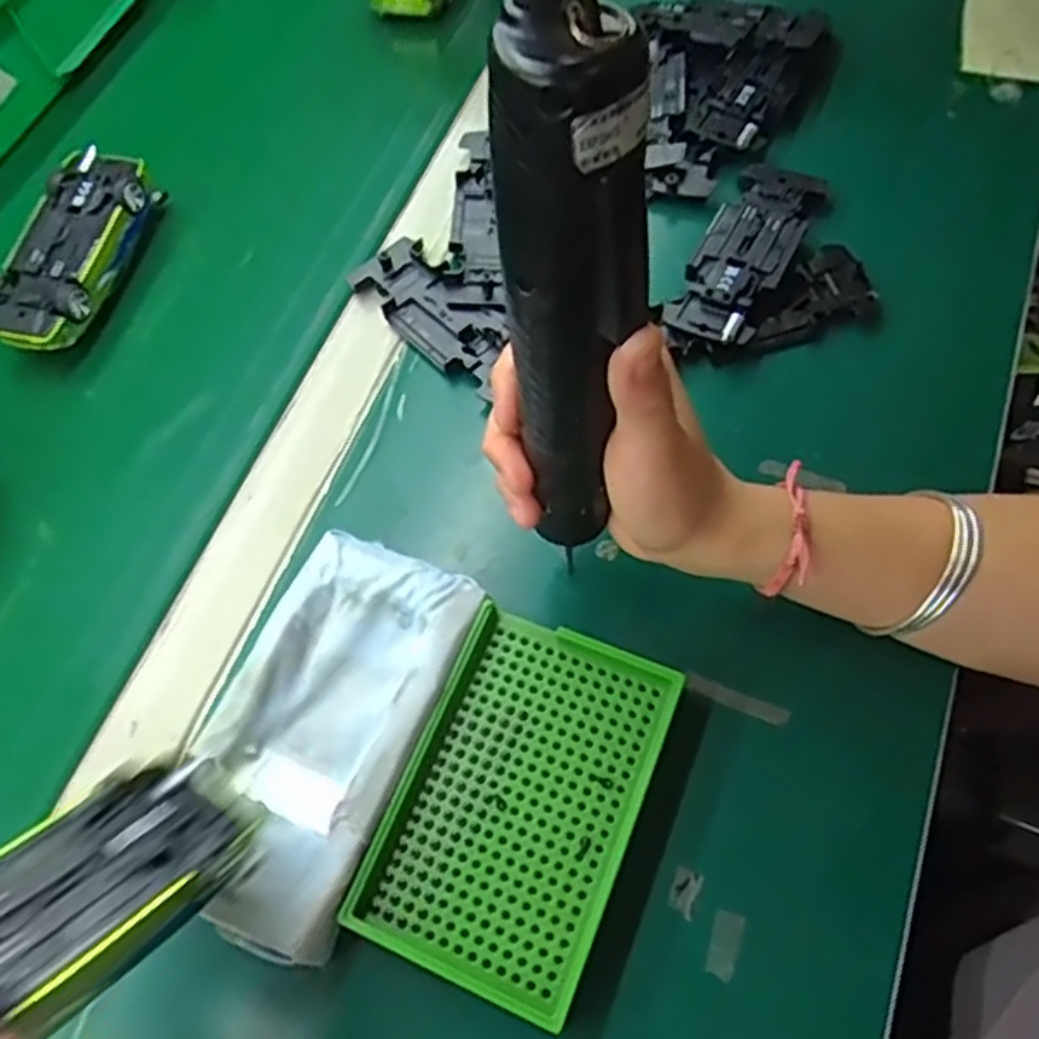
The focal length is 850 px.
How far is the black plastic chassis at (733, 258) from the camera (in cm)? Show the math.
Edge pixels: (790, 171), (685, 354)
True size ≈ 11.4 cm
Size in pixels = √((790 - 685)² + (354 - 171)²) = 211 px
Depth = focal length · true size / size in pixels = 850 · 11.4 / 211 = 45.9 cm
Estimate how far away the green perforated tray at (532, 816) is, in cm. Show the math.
Edge pixels: (578, 632), (445, 979)
True size ≈ 14.9 cm
Size in pixels = √((578 - 445)² + (979 - 632)²) = 372 px
Depth = focal length · true size / size in pixels = 850 · 14.9 / 372 = 34.0 cm
